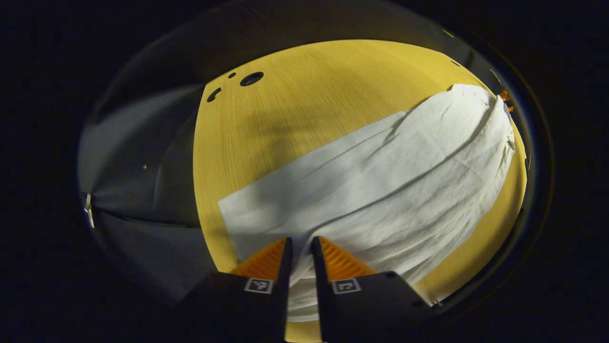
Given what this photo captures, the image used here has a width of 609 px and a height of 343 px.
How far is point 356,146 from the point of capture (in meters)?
0.159

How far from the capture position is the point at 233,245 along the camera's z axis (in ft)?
0.517

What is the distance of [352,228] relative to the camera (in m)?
0.134

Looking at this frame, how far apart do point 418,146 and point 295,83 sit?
8.09 inches

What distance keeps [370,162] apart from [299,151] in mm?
80

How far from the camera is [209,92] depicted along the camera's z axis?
25.4 centimetres

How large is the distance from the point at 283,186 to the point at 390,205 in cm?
11.7

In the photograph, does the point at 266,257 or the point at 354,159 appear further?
the point at 354,159

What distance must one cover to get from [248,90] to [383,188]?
0.267 meters

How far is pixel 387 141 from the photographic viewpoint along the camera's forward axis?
0.501ft

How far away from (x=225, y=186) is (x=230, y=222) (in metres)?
0.053

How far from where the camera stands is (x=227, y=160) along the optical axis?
18.5cm

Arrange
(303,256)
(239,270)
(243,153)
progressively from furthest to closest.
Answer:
(243,153) > (303,256) > (239,270)

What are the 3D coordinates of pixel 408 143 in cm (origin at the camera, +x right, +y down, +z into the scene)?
(12.6, -4.2, 14.9)

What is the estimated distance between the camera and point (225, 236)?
6.38 inches

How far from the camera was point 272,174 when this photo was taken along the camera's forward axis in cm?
16.9

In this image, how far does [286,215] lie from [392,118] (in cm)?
18.5

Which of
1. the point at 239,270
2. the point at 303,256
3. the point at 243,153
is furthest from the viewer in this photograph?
the point at 243,153

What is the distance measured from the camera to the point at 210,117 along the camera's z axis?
222mm

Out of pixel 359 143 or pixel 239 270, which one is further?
pixel 359 143

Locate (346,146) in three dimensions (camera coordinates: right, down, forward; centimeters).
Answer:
(4.7, -3.4, 16.1)

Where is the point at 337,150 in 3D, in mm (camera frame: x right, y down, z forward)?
(36, -30, 162)

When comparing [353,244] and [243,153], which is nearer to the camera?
[353,244]
